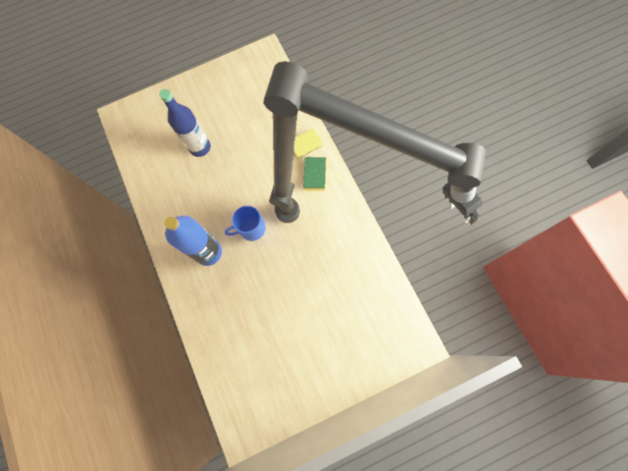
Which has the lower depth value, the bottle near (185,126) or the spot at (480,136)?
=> The bottle near (185,126).
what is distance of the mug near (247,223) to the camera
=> Around 1.33 meters.
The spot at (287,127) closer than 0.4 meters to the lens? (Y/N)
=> N.
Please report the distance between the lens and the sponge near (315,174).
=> Around 1.33 meters.
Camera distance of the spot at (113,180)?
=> Around 2.32 meters.
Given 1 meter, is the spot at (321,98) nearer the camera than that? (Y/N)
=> Y.
